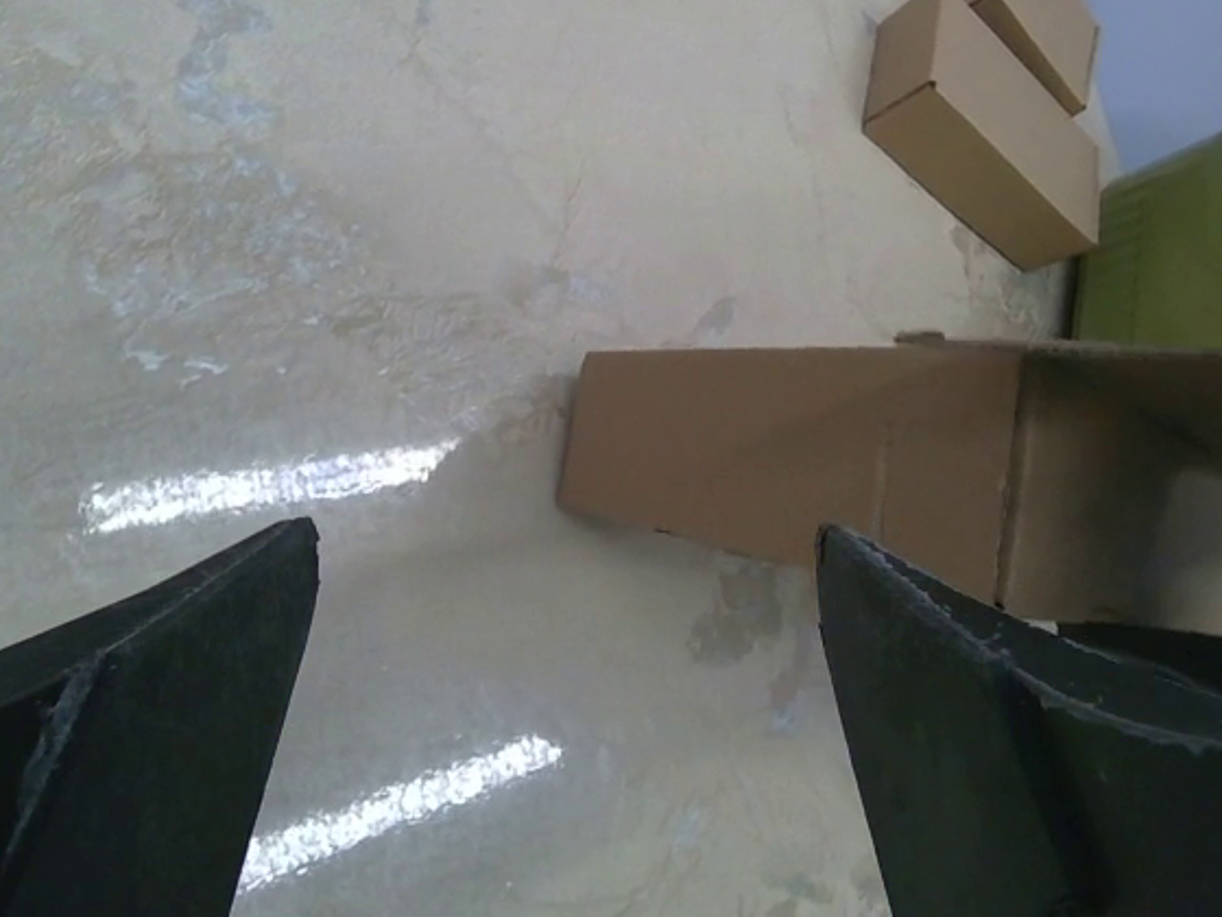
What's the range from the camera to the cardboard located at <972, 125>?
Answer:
20 inches.
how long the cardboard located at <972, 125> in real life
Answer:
8 inches.
